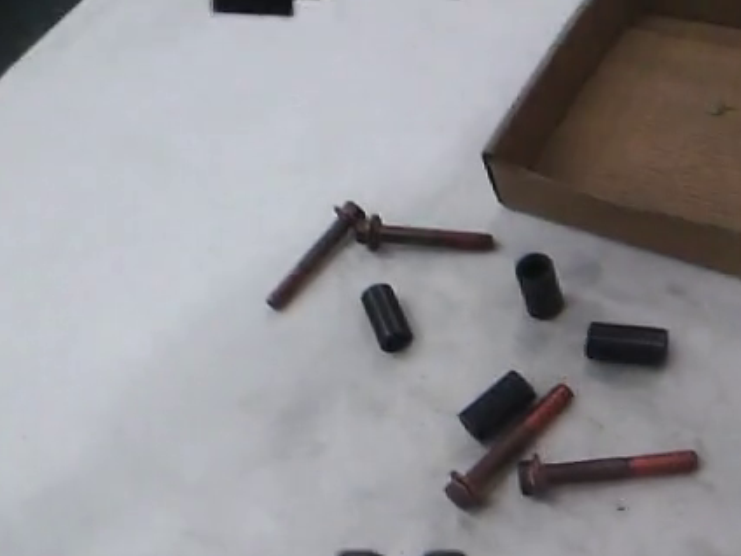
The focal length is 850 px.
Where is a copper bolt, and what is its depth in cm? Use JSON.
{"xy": [537, 476], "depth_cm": 36.5}
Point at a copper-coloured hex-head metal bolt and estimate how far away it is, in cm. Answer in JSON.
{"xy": [467, 488], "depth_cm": 37.2}
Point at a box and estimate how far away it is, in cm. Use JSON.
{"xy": [685, 126], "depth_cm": 44.3}
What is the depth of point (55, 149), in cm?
60.1
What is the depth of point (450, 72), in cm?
51.9
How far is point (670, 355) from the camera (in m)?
0.39
